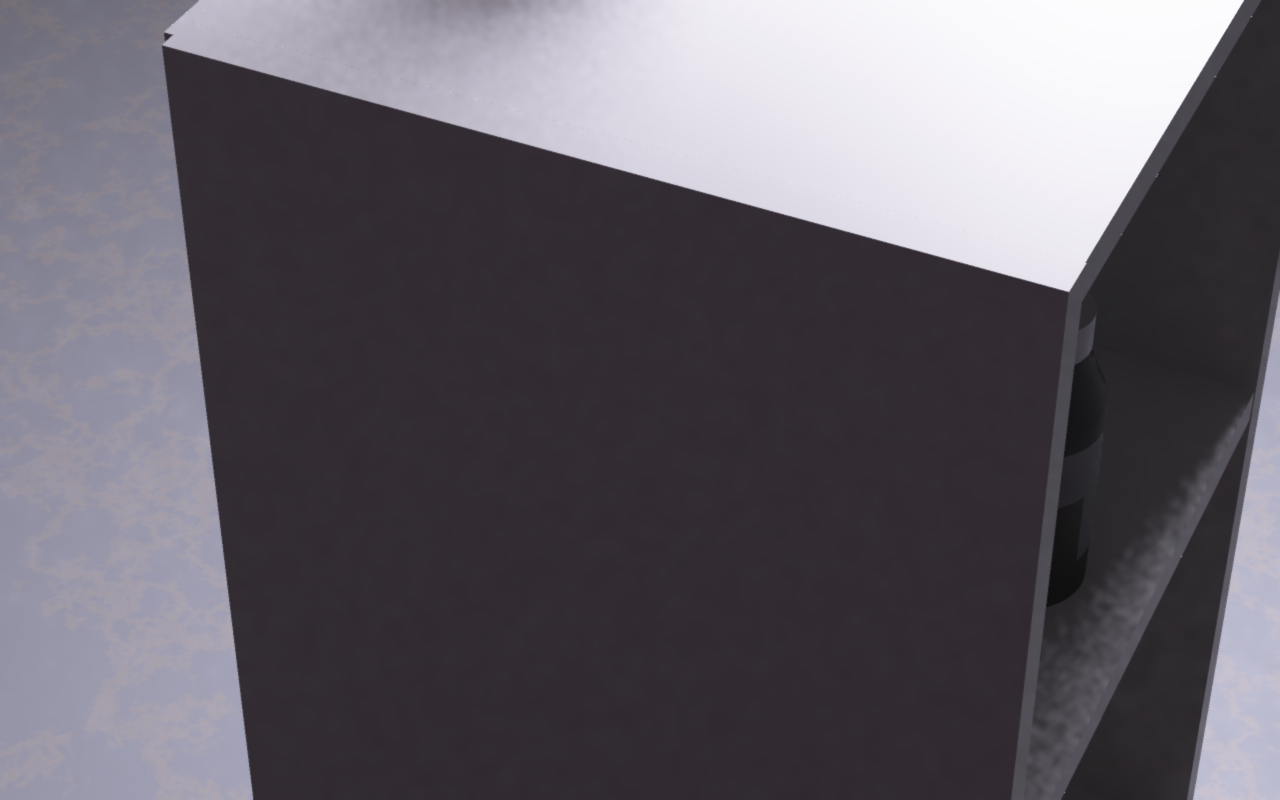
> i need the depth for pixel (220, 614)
158.6 centimeters
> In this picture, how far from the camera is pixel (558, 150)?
74.9 centimeters
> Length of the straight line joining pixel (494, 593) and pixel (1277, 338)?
101.3 centimeters
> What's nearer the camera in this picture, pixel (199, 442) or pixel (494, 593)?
pixel (494, 593)
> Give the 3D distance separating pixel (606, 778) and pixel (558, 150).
22.3 centimeters
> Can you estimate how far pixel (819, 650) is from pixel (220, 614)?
82.3 centimeters
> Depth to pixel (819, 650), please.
81.2 centimeters
